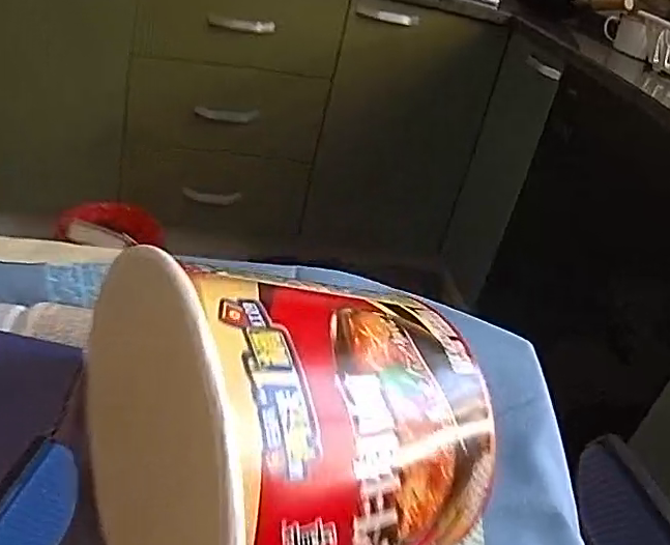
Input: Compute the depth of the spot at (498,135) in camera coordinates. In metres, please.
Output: 1.45 m
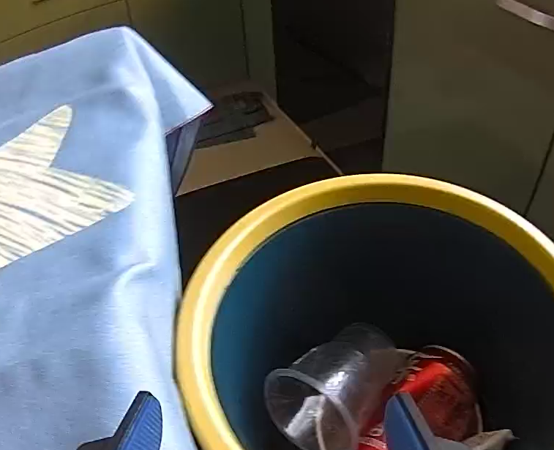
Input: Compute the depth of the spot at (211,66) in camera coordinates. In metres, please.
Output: 1.63 m
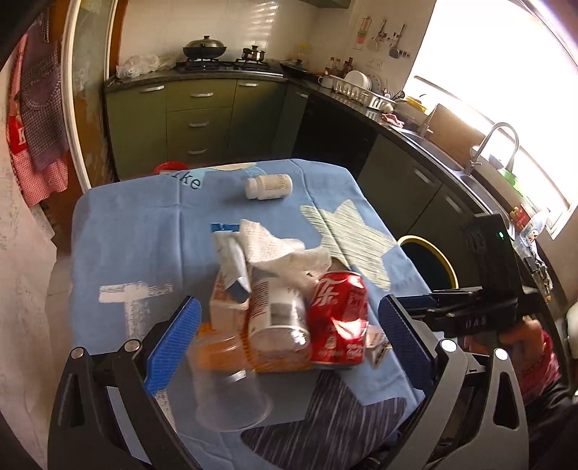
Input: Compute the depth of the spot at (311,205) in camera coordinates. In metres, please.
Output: 0.45 m
